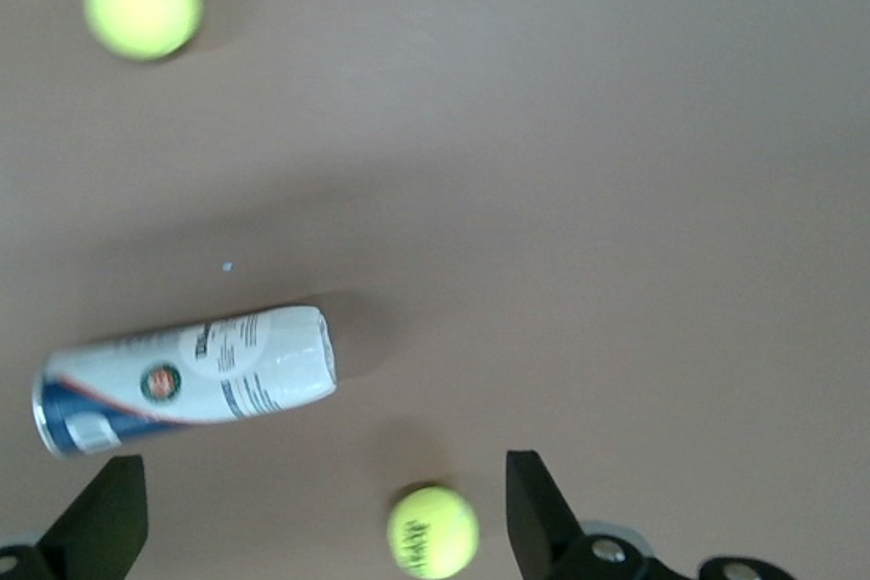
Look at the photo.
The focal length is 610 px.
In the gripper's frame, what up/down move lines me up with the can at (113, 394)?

Go 0.082 metres down.

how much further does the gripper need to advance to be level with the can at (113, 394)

Around 0.265 metres to go.

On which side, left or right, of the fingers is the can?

Left, no doubt.

